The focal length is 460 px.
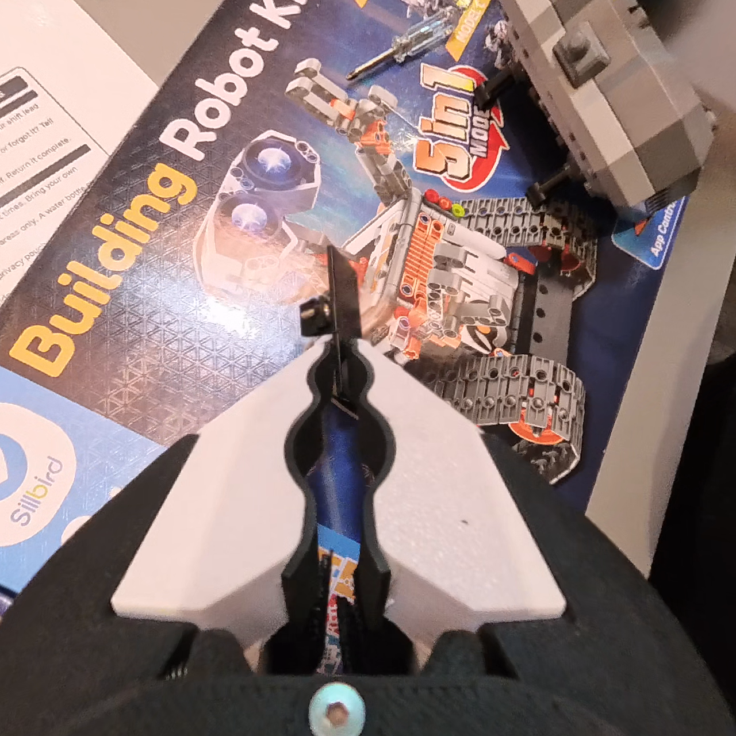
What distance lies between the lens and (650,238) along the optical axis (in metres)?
0.216

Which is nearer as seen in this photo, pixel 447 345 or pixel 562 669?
pixel 562 669

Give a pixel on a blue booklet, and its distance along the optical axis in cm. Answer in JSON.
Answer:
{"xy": [123, 296], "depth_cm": 16.1}

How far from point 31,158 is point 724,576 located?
0.378 m

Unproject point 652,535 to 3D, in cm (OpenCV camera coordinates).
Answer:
(14.7, 8.9, 24.6)

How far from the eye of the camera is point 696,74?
0.331 metres

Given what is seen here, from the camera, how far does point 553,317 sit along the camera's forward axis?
195 mm

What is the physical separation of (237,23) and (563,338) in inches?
7.35

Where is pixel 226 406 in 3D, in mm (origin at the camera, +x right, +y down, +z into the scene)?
(-50, 14, 159)

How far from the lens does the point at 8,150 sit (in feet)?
0.721

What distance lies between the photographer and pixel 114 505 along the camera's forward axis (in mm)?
75

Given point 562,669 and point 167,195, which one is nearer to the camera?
point 562,669

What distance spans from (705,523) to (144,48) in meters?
0.376

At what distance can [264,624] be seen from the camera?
0.067 metres

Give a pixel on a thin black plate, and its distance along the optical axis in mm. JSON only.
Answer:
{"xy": [341, 314], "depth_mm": 163}

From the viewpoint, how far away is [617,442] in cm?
25.5

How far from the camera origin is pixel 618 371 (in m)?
0.197

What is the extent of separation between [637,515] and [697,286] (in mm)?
143
